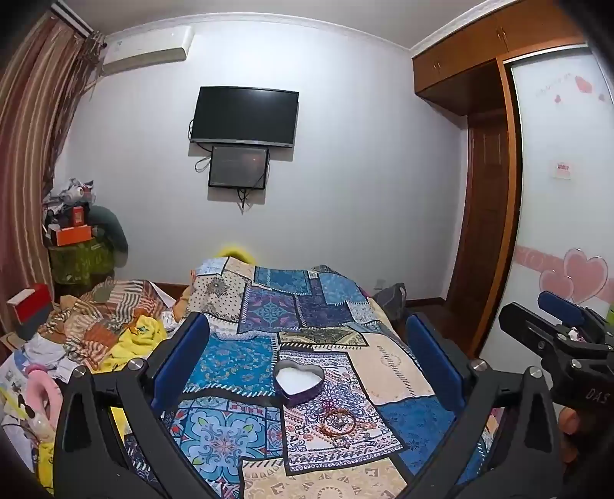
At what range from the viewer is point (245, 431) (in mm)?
275

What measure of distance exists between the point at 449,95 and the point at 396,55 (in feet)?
2.092

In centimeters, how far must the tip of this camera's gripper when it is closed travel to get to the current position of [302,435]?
30.7

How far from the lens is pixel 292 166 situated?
1635 mm

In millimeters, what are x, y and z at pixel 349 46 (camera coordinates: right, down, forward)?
(364, -1747, 1469)

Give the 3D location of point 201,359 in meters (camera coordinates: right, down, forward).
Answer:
(-0.230, 0.243, 0.431)

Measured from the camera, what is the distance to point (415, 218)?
6.367 ft

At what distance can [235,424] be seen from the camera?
0.285 metres

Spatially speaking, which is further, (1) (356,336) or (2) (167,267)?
(2) (167,267)

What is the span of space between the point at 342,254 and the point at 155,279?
153.1 centimetres

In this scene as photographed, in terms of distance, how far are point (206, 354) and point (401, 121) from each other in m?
2.103

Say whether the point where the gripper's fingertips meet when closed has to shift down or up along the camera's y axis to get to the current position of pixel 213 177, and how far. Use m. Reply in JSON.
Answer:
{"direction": "up", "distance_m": 0.513}

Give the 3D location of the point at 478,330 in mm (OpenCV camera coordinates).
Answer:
(1021, 499, 1075)

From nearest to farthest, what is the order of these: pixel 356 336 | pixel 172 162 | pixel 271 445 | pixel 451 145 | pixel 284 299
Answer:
1. pixel 271 445
2. pixel 356 336
3. pixel 284 299
4. pixel 172 162
5. pixel 451 145

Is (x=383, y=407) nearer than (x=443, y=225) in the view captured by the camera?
Yes

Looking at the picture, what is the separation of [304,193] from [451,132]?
166.4 centimetres

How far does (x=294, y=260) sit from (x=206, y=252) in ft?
2.204

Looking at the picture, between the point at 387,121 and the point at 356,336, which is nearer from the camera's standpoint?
the point at 356,336

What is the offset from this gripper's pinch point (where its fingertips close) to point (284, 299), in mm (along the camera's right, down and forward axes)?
(-91, 164, 758)

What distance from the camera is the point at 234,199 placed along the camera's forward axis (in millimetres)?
1602

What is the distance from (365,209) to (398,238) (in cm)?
41.9

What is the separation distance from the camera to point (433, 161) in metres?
1.859

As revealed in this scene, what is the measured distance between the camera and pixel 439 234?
2.040 metres

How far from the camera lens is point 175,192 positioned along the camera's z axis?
4.898ft

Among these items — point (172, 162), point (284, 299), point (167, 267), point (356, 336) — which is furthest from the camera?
point (167, 267)

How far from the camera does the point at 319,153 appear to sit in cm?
165.1

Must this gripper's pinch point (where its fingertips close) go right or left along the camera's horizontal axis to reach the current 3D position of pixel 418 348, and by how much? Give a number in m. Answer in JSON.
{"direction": "right", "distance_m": 0.052}
